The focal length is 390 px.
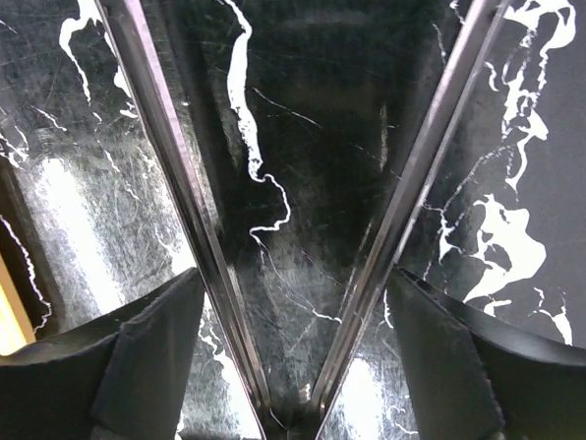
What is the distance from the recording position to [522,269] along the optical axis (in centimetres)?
14.8

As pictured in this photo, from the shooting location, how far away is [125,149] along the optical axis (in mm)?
139

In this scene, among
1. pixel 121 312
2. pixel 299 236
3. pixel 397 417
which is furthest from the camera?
pixel 397 417

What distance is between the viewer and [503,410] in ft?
0.213

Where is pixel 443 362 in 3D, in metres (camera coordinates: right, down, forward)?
(0.037, 0.035, 0.092)

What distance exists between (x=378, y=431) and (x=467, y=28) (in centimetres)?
17.8

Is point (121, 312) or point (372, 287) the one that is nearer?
point (121, 312)

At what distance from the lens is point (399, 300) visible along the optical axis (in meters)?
0.133

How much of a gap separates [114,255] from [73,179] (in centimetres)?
3.3

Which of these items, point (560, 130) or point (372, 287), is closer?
point (560, 130)

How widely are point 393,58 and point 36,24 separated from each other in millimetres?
115

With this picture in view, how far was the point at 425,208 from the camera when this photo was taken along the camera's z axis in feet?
0.461

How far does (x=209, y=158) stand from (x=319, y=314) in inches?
3.05

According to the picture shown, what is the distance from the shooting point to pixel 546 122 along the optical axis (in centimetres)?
12.6

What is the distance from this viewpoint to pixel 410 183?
0.450 ft

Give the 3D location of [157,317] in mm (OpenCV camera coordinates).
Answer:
(-36, 26, 101)

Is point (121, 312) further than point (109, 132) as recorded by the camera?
No

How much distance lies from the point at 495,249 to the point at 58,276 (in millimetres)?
178

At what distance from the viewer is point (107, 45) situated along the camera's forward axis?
4.97 inches

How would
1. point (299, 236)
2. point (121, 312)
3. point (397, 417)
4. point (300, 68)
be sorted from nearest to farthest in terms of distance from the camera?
point (121, 312) < point (300, 68) < point (299, 236) < point (397, 417)

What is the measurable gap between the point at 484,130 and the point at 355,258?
6.4 centimetres

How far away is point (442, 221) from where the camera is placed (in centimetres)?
14.2

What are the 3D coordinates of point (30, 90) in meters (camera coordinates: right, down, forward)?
(-0.090, -0.045, 0.133)
